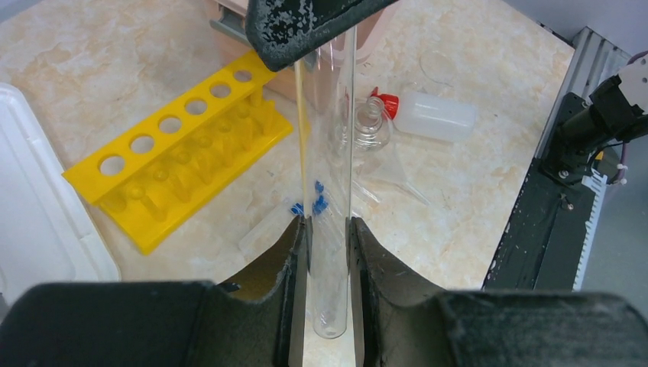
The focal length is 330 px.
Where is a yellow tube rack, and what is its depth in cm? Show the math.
Position in the image: (192, 153)
Endpoints: (157, 111), (223, 188)
Size in the image = sqrt((223 - 157)^2 + (188 - 111)^2) = 101 px
Actual size: about 11.1 cm
Depth = focal length * actual size / size in the image = 330 * 11.1 / 101 = 36.3 cm
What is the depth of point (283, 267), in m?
0.088
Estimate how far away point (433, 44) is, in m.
0.579
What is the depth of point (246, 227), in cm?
39.3
